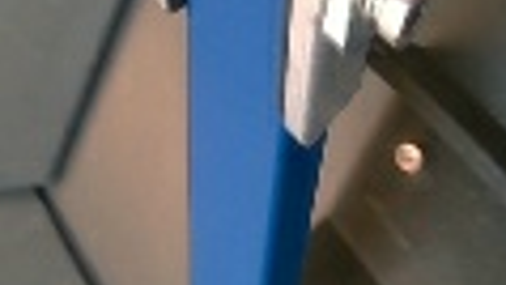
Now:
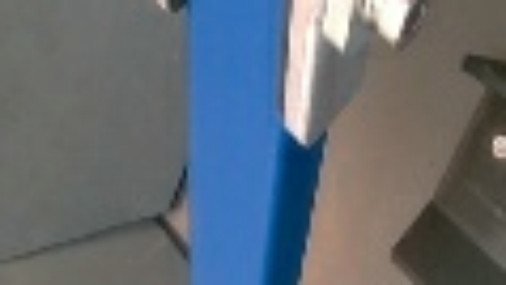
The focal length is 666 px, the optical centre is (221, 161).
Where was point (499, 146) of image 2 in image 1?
[408, 158]
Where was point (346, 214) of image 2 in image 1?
hidden
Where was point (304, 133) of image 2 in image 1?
moved
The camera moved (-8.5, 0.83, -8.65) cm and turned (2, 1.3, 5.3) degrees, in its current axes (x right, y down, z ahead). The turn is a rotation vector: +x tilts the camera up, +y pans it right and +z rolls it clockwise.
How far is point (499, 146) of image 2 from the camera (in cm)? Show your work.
Same point in image 1: (408, 158)
Lens distortion: small
Corrected for the turn = (408, 158) rotated by (-2, -1.3, -5.3) degrees = (392, 165)
Shift in x = 392 - 499 = -107 px
Pixels from centre = 392 - 221 = 171 px
Depth = (focal length × move right - pixels from centre × move ahead) / shift = (666 × (-8.5) - 171 × (-8.65)) / (-107) = (-5661 - (-1479.15)) / (-107) = -4181.85 / (-107) = 39.1 cm
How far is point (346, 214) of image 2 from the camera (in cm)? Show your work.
Same point in image 1: hidden, so can't triangulate
Estimated depth ≈ 46.0 cm
